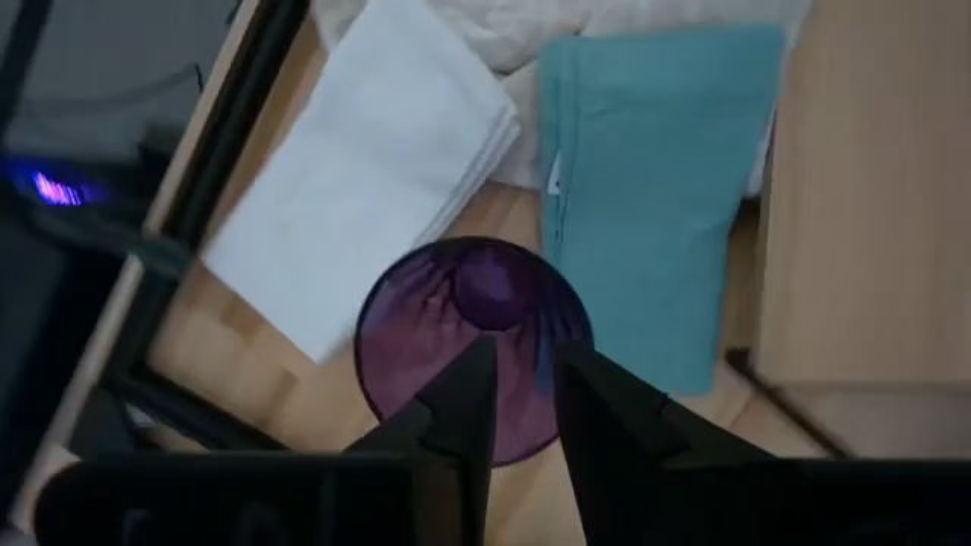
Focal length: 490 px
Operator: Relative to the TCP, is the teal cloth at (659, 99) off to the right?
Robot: Yes.
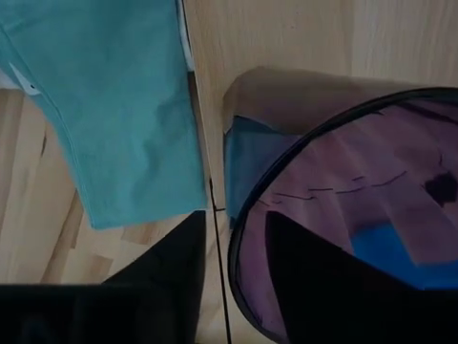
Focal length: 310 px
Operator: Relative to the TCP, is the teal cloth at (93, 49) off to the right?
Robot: No.
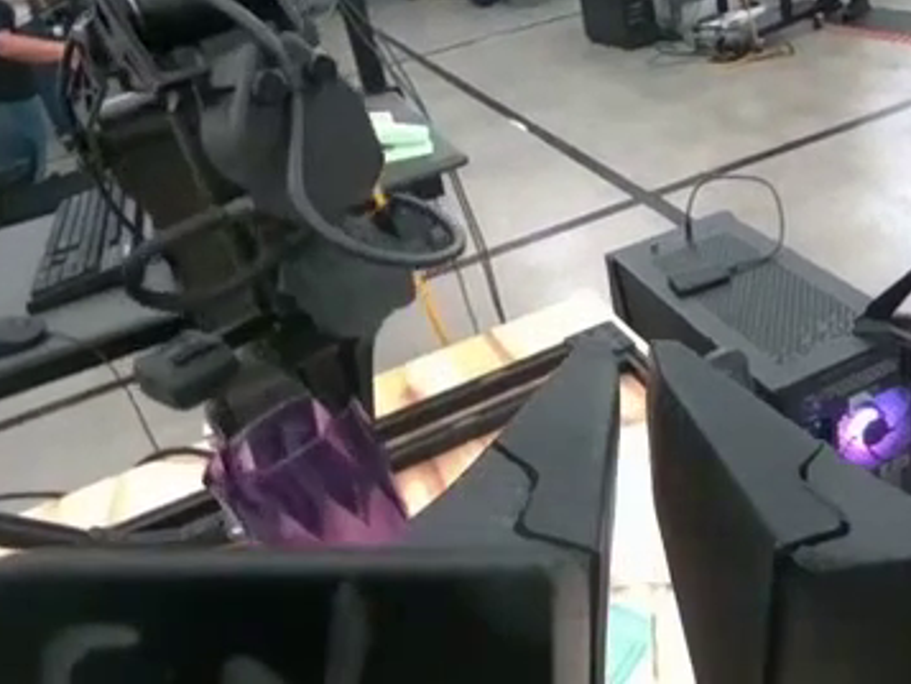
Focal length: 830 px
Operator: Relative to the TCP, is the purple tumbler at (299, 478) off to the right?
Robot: No.
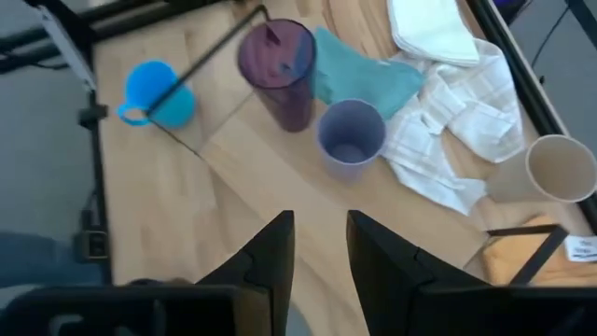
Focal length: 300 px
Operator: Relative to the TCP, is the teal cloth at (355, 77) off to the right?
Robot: Yes.
